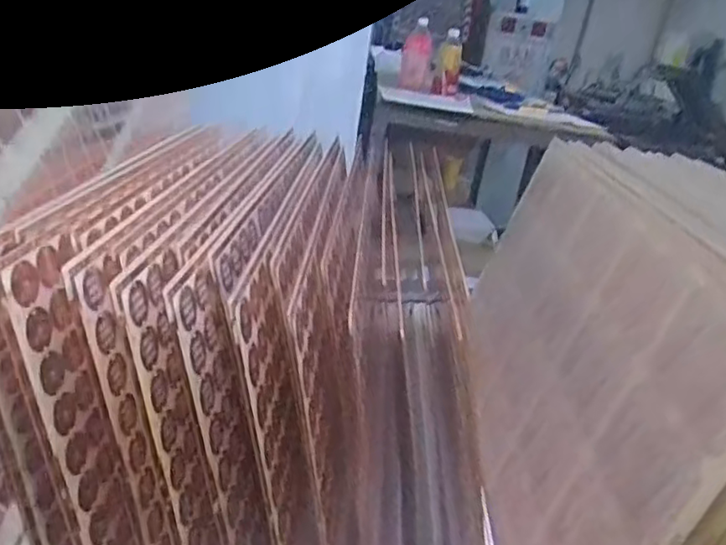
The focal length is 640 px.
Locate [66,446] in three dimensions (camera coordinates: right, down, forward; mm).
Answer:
(-187, 110, 404)

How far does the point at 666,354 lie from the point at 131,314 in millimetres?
349

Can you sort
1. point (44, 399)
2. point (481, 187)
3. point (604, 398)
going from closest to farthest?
point (44, 399) → point (604, 398) → point (481, 187)

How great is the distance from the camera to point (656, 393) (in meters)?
0.436

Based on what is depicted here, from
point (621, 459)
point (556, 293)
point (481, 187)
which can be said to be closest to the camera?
point (621, 459)

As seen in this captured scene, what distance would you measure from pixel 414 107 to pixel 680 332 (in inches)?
43.46

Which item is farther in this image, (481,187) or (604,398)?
(481,187)

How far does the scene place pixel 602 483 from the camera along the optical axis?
45.9cm

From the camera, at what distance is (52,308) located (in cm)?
39.7

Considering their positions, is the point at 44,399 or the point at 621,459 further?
the point at 621,459

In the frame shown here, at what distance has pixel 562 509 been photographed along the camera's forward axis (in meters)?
0.494

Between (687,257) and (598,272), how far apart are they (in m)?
0.126

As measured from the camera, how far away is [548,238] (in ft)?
2.366

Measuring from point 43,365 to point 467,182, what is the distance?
2.451 m

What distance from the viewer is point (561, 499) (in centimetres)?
50.1

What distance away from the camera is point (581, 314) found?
1.913 feet

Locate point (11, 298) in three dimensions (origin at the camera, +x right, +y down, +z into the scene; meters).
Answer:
(-0.195, 0.014, 0.355)

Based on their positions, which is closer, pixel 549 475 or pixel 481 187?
pixel 549 475

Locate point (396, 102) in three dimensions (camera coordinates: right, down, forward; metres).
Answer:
(0.074, -0.379, 1.430)

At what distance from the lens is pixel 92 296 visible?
37.6 cm

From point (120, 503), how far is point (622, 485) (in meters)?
0.352

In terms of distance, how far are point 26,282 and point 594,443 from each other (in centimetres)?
40.8

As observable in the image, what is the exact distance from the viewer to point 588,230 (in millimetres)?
624
